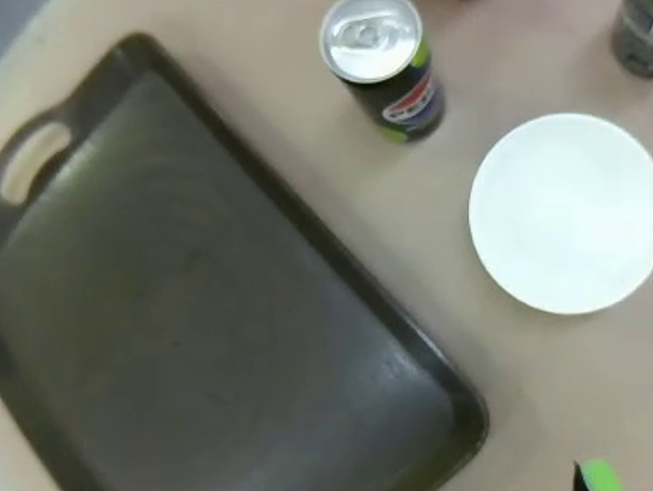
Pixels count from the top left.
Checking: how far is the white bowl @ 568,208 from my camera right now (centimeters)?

roughly 34.9 cm

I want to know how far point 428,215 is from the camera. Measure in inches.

roughly 15.1 in

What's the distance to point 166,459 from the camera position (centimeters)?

roughly 38.0 cm

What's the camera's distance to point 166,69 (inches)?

roughly 15.8 in

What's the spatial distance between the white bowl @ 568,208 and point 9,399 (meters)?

roughly 0.404 m

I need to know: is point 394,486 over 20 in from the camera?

no

